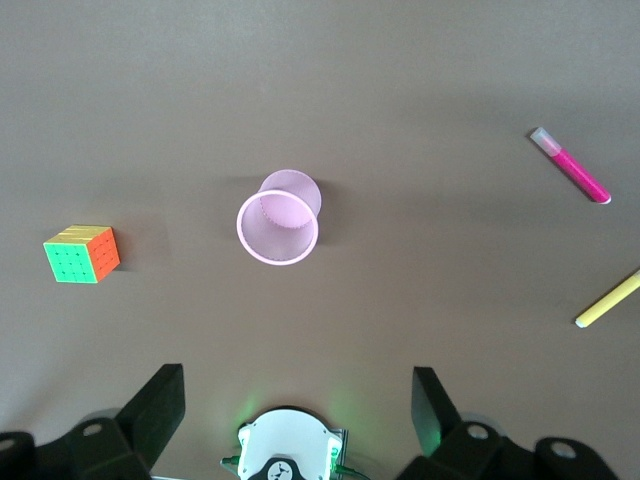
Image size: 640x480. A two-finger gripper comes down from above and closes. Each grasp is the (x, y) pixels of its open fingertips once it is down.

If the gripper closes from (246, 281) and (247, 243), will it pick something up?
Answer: No

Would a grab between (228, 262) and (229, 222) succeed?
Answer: No

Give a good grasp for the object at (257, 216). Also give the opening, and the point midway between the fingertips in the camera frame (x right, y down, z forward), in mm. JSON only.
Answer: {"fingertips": [[294, 215], [336, 198]], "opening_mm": 52, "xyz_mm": [-9, -42, 441]}

